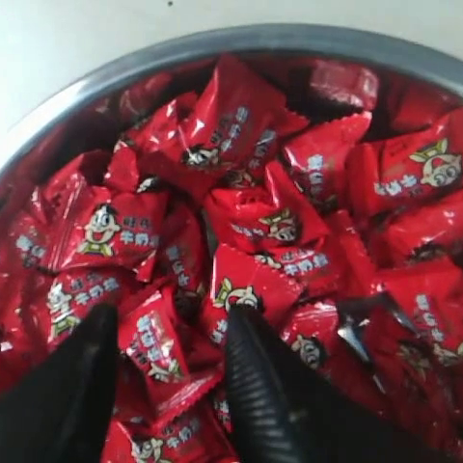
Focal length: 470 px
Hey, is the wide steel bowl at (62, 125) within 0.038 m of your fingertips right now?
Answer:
no
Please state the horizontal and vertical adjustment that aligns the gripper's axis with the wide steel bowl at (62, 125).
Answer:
left by 0.035 m / up by 0.044 m
